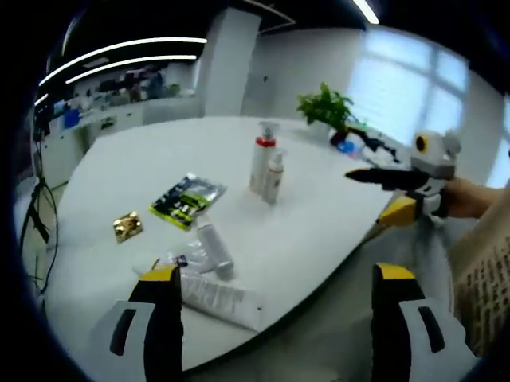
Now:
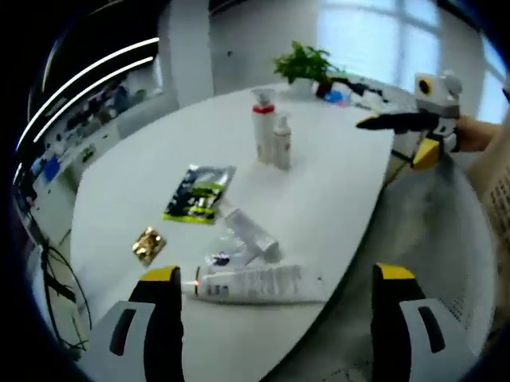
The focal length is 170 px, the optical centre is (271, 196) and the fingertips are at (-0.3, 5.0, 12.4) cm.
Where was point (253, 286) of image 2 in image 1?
[196, 292]
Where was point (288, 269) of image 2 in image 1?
[232, 290]
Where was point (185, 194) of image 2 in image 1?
[174, 197]
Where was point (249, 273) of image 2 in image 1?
[196, 280]
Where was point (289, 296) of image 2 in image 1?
[224, 313]
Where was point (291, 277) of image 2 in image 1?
[232, 297]
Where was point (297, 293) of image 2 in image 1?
[233, 313]
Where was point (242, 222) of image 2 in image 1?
[211, 237]
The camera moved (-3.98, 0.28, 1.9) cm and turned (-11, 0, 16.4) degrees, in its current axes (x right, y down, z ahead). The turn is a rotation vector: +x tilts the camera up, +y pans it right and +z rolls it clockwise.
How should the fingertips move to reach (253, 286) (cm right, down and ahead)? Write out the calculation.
Same point in image 1: (196, 292)
Lens distortion: too large to triangulate
Depth by eye: about 17.5 cm
Right of the camera: about -2.0 cm
Down from the camera: about 10.5 cm
From the fingertips = (right, down, depth) - fingertips = (-2.0, 10.5, 17.5) - (-0.3, 5.0, 12.4) = (-1.7, 5.5, 5.1) cm
Between the fingers? no
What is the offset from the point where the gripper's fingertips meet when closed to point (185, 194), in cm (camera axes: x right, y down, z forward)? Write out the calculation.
Same point in image 1: (174, 197)
Lens distortion: too large to triangulate
Depth by eye: about 31.4 cm
Right of the camera: about -17.6 cm
Down from the camera: about -0.3 cm
From the fingertips = (right, down, depth) - fingertips = (-17.6, -0.3, 31.4) - (-0.3, 5.0, 12.4) = (-17.3, -5.3, 19.0) cm
Between the fingers? no
